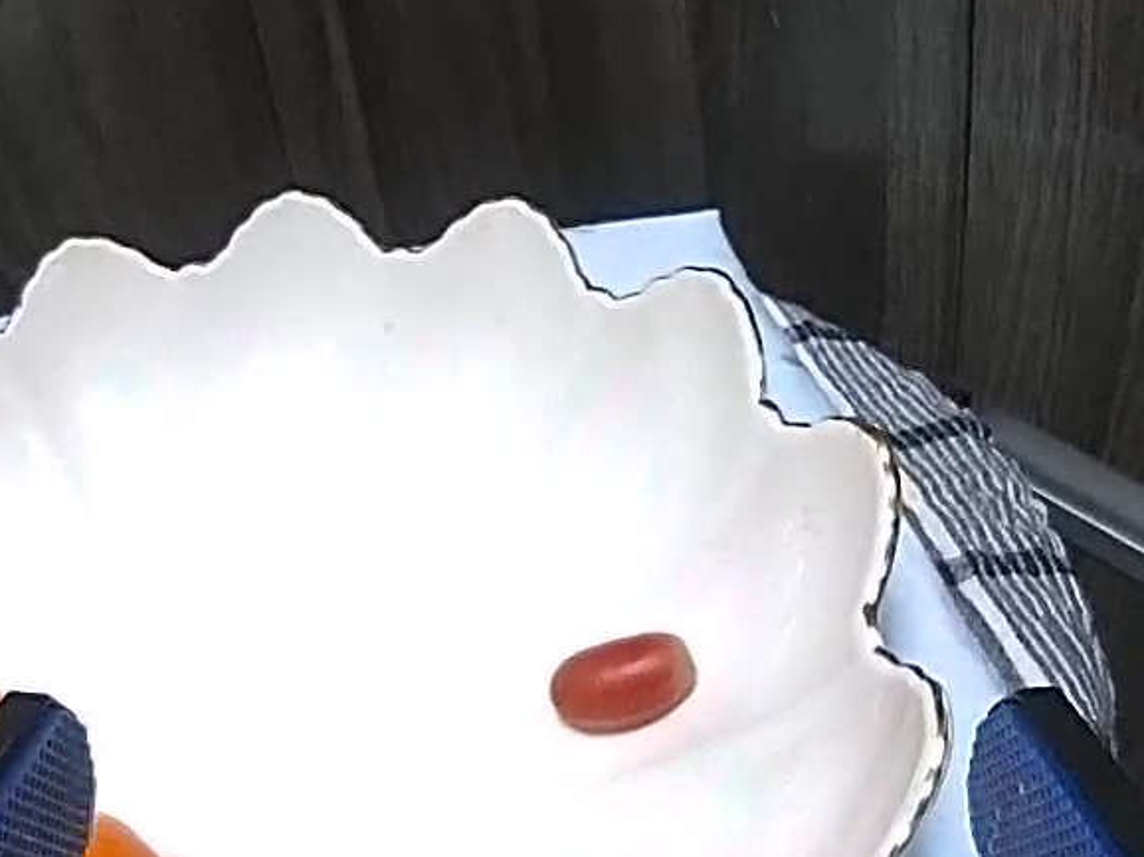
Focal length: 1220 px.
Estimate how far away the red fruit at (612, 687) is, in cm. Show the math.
Physical span ≈ 3.1 cm
Edge pixels: (552, 706), (693, 664)
Span in the image = sqrt((693 - 552)^2 + (706 - 664)^2) = 147 px
Distance from the camera = focal length * physical span / span in the image = 1220 * 3.1 / 147 = 25.7 cm
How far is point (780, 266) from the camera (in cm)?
44.4
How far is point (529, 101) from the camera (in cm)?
52.8
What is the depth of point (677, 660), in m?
0.243
